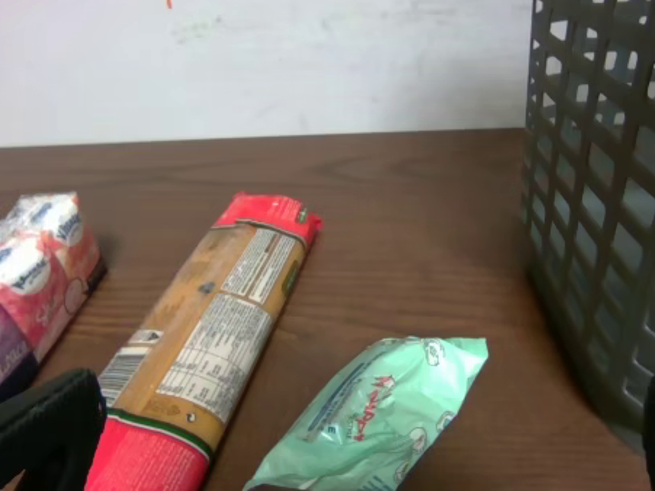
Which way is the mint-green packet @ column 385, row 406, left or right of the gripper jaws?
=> right
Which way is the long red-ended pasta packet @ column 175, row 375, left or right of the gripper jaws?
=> left
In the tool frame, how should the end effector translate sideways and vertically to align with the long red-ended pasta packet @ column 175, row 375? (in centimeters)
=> 8.6 cm to the left / 11.9 cm down
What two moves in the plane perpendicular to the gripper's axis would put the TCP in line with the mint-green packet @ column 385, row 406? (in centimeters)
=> 2.8 cm to the right / 10.3 cm down
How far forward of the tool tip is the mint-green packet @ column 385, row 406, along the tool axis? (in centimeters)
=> approximately 9.5 cm
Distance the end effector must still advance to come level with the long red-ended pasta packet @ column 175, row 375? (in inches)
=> approximately 5.2 in
